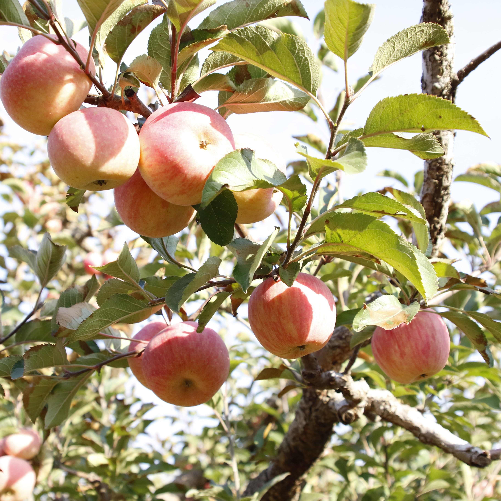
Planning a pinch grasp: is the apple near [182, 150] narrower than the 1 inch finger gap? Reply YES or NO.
NO.
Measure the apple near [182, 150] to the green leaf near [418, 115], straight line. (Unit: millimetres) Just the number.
191
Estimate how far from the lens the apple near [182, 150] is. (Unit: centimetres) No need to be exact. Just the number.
57
